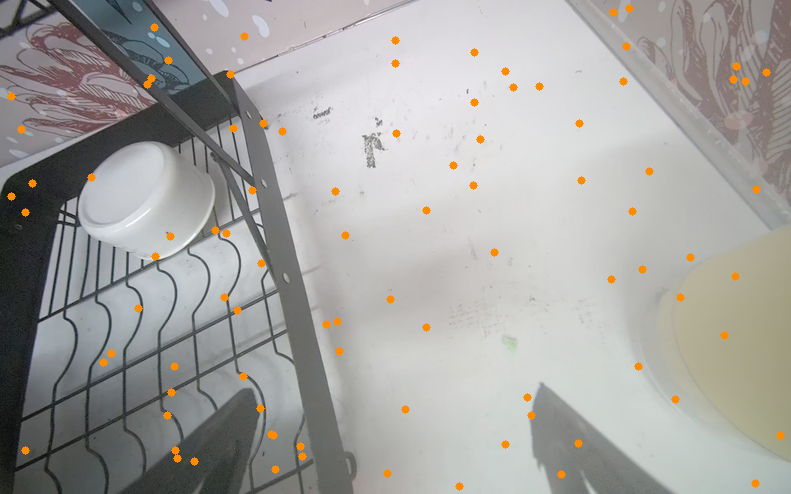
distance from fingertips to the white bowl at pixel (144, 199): 285 mm
